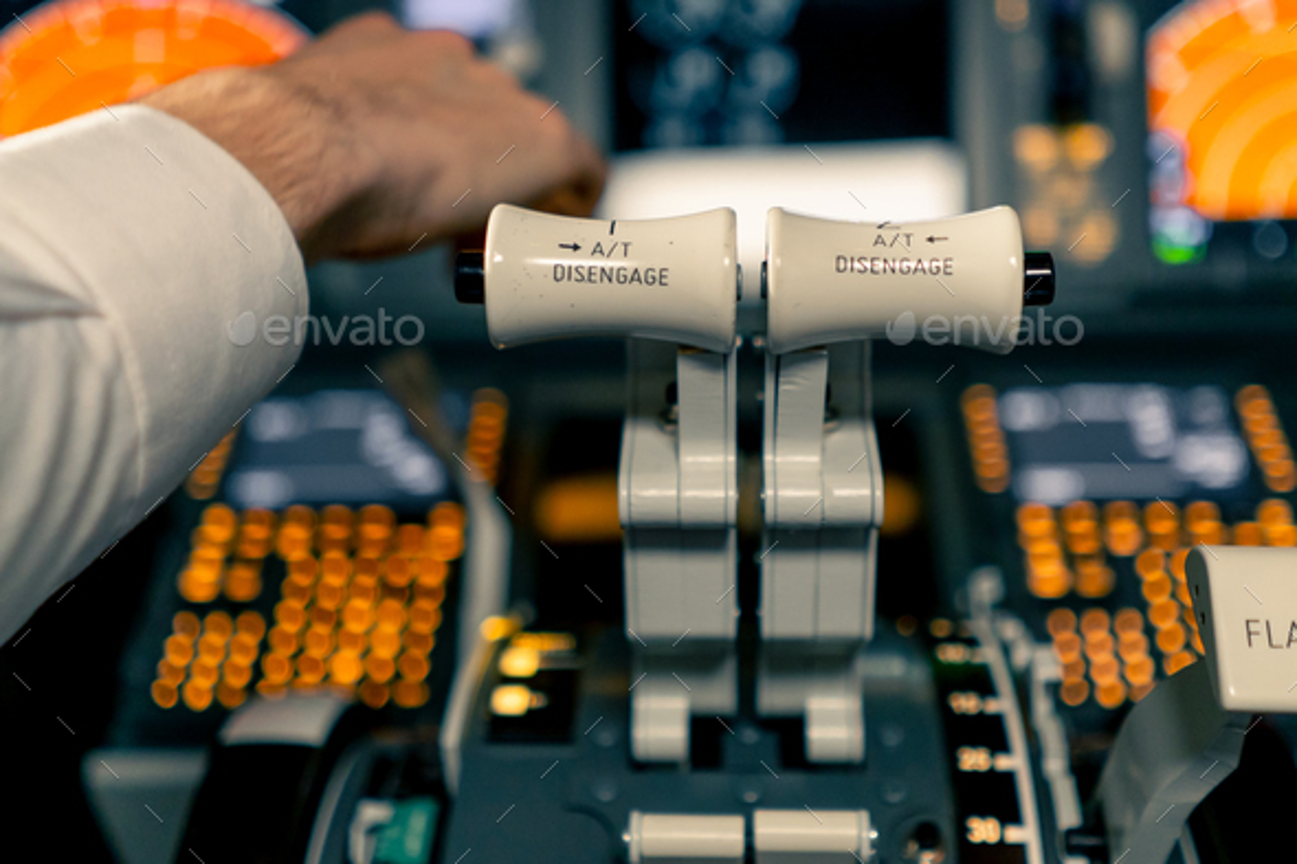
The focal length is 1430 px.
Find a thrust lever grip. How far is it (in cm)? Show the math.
Location: (605, 278)
Endpoints: (456, 275), (737, 282)
Apparent size = √((737 - 456)² + (282 - 275)²) = 281 px
Real size ≈ 7.4 cm
Depth = focal length × real size / apparent size = 1430 × 7.4 / 281 = 37.7 cm
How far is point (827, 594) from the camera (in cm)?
42.3
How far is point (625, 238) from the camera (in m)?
0.38
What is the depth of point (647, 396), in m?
0.43
